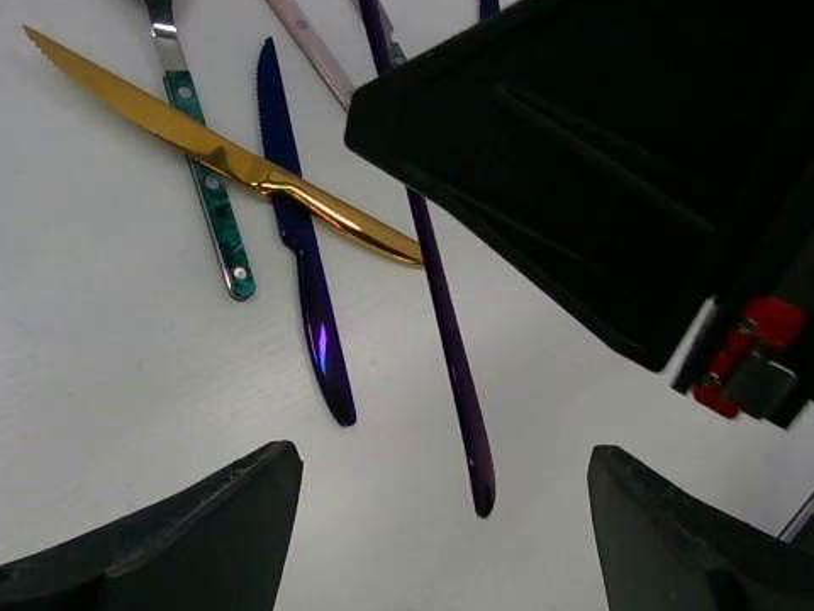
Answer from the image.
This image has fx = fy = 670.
Prompt: Is the gripper going to be short of the gold utensil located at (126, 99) even after moving 50 cm in the direction it points? (Y/N)
Response: N.

Prompt: Which way, and how far, should the hand shift sideways to be centered on the gold utensil?
Response: Left 15.3 cm.

